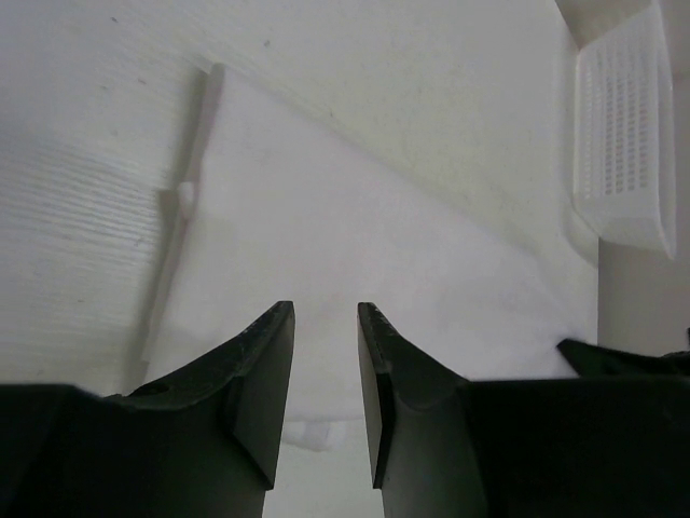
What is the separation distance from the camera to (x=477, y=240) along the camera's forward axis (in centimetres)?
38.9

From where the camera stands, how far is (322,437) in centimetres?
24.3

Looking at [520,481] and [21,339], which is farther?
[21,339]

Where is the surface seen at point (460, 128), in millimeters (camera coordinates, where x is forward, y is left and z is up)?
(373, -111, 121)

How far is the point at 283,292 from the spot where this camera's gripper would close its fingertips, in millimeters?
79

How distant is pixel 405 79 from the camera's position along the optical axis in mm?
315

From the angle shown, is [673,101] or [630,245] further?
[673,101]

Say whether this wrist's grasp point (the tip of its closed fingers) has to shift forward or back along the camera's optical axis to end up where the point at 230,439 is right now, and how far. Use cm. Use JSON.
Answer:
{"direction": "back", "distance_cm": 7.7}

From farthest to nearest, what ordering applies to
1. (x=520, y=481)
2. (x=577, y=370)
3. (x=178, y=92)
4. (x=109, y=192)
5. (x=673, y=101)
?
(x=673, y=101)
(x=577, y=370)
(x=178, y=92)
(x=109, y=192)
(x=520, y=481)

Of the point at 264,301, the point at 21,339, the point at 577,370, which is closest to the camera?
the point at 21,339

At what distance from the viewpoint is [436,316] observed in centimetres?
33.3

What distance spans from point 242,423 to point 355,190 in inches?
8.15

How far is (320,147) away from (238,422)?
0.649 feet

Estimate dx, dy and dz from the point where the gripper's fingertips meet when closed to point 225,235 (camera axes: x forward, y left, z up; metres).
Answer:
(0.052, 0.049, 0.031)

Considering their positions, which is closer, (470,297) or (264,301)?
(264,301)

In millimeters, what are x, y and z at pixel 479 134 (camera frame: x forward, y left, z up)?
(400, -136, 125)

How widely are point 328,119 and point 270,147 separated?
0.051m

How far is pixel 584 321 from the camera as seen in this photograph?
25.36 inches

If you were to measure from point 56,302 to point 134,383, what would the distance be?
0.044 metres

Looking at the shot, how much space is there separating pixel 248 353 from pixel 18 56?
13.9 cm

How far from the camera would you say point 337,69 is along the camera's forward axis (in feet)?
0.858

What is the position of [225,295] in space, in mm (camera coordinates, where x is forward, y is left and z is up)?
(201, 53, -14)

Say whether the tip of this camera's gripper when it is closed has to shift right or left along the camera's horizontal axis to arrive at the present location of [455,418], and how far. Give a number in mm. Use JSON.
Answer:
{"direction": "right", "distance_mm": 16}

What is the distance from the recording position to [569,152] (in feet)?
2.002

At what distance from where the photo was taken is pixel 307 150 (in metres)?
0.242

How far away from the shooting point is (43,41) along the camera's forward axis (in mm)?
151

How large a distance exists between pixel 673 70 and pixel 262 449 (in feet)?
3.181
